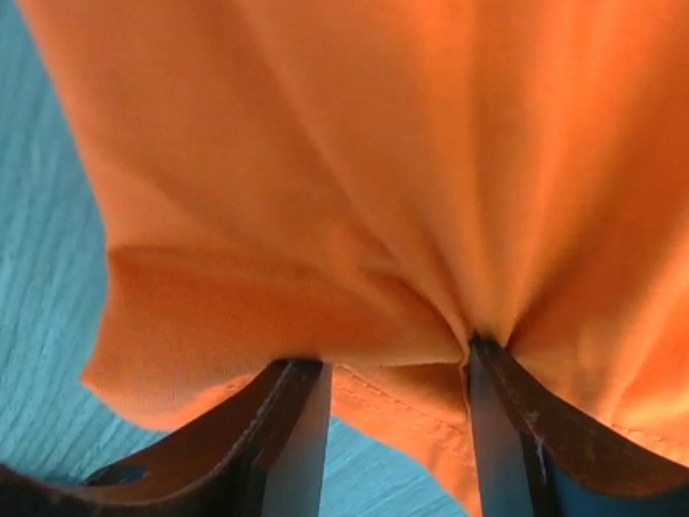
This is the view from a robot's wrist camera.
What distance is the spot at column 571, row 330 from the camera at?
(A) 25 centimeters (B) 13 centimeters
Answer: B
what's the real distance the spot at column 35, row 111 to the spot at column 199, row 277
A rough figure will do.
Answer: 4 centimeters
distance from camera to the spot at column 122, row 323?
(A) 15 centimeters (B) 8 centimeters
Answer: A
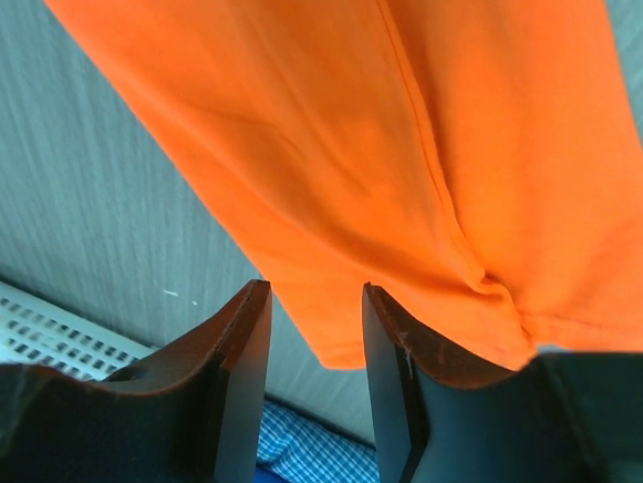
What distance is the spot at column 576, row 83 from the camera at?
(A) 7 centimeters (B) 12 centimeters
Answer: B
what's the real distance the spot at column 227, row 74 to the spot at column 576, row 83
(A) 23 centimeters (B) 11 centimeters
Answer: B
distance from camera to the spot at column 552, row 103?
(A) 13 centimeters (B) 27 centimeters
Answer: A
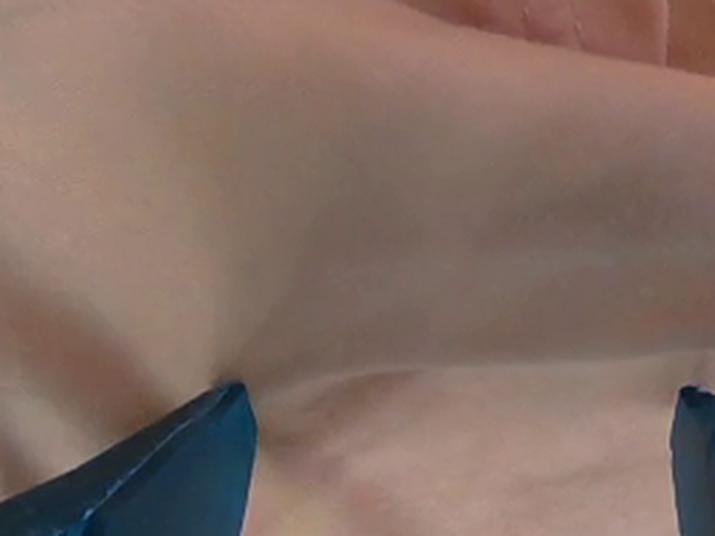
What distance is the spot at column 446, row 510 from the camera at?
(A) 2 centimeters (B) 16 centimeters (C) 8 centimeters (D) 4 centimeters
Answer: B
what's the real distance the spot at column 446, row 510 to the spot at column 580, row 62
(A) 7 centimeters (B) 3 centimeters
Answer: A
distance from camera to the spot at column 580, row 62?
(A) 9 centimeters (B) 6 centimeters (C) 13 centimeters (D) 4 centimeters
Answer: C
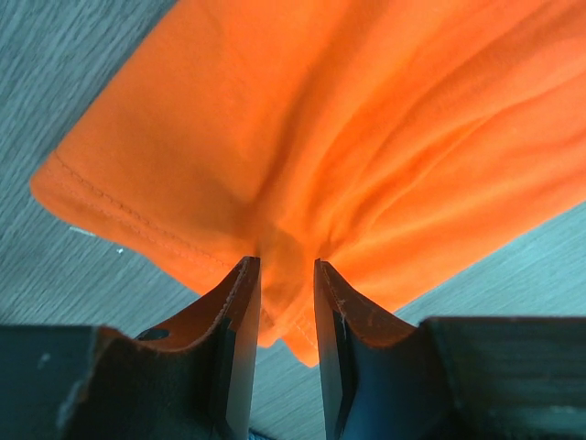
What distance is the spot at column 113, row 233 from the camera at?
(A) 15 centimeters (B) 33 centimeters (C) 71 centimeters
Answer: A
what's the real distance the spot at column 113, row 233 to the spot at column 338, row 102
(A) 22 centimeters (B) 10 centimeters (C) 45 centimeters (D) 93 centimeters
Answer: B
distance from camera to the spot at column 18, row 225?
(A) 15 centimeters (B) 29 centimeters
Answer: A
